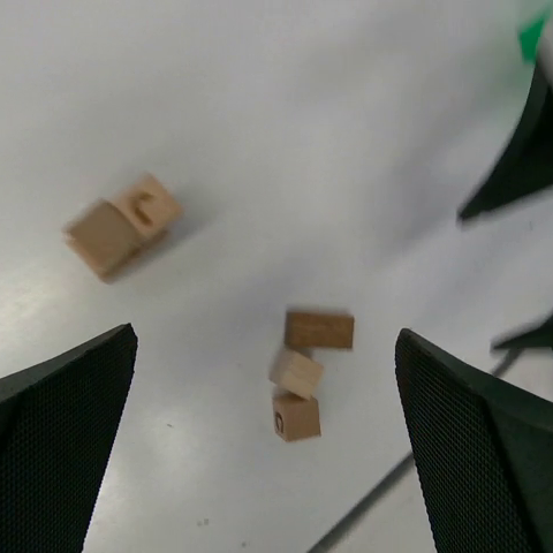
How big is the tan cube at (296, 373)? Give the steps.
Physical size ≈ 3.9 cm
Edge pixels: (275, 363), (317, 384)
Size in the image = √((317 - 275)² + (384 - 363)²) = 47 px
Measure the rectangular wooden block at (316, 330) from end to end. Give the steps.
Physical size ≈ 6.0 cm
Edge pixels: (286, 330), (353, 330)
Size in the image = 353 - 286 = 67 px
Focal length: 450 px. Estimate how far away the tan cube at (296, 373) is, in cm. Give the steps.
Depth = focal length · physical size / size in the image = 450 · 3.9 / 47 = 37.3 cm
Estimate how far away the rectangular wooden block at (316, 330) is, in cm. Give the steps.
Depth = focal length · physical size / size in the image = 450 · 6.0 / 67 = 40.3 cm
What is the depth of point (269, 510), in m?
0.377
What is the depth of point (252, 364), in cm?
37.9
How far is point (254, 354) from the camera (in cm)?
38.0
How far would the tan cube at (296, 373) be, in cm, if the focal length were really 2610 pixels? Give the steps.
Depth = focal length · physical size / size in the image = 2610 · 3.9 / 47 = 216.6 cm
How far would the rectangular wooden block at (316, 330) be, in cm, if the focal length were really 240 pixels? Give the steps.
Depth = focal length · physical size / size in the image = 240 · 6.0 / 67 = 21.5 cm
